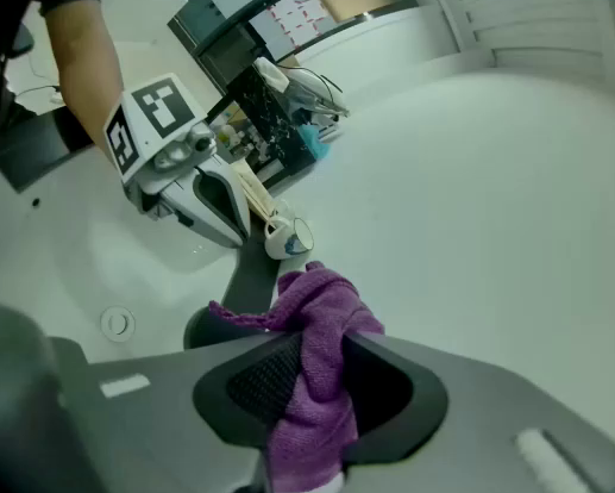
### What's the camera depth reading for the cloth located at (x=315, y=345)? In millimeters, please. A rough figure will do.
roughly 97 millimetres

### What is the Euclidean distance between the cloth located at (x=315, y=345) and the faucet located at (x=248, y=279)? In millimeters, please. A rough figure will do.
roughly 268 millimetres

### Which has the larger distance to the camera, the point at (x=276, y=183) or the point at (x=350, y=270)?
the point at (x=276, y=183)

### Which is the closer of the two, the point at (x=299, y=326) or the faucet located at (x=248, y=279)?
the point at (x=299, y=326)

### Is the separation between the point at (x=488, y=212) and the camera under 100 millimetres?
no

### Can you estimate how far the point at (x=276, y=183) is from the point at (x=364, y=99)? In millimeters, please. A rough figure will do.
roughly 1321 millimetres

